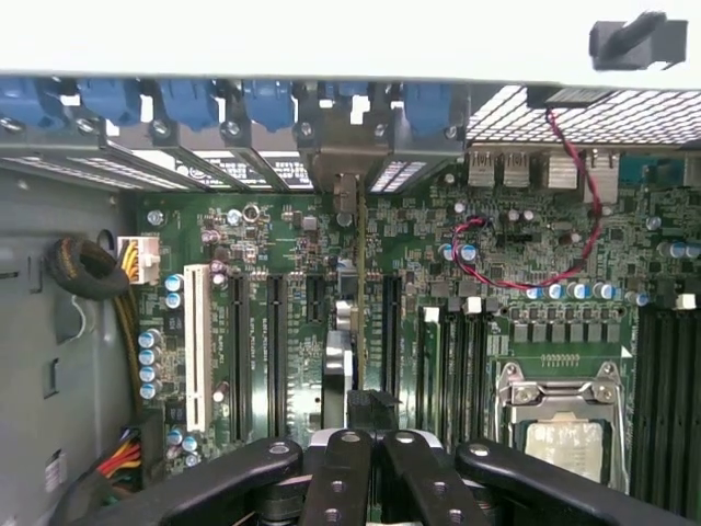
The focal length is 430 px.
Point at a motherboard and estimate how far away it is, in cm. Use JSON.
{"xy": [268, 274], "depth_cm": 22.8}
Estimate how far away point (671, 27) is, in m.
0.082
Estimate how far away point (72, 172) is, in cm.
15.6
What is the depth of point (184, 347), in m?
0.230
